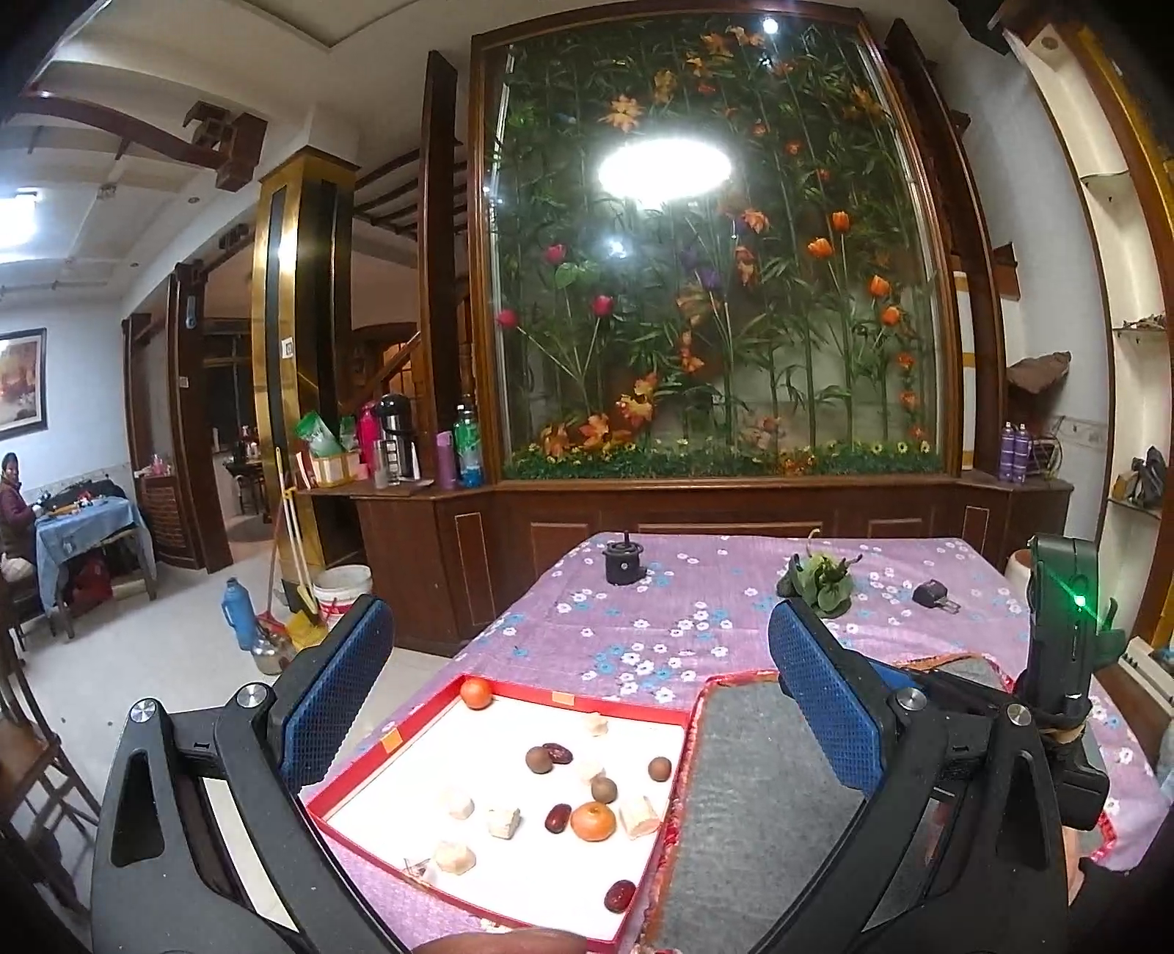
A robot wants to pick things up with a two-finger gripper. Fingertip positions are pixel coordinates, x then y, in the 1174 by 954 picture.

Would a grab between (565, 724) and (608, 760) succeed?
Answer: No

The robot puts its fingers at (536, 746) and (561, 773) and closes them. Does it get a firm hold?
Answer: Yes

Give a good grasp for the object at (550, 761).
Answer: [[528, 741], [568, 781]]

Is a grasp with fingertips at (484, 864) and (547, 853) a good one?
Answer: No

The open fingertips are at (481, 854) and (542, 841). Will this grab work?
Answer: No

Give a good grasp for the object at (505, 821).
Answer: [[476, 833], [535, 821]]

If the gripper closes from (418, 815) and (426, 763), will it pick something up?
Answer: No

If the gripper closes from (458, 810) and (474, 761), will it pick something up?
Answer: No

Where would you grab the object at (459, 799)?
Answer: [[434, 812], [486, 800]]

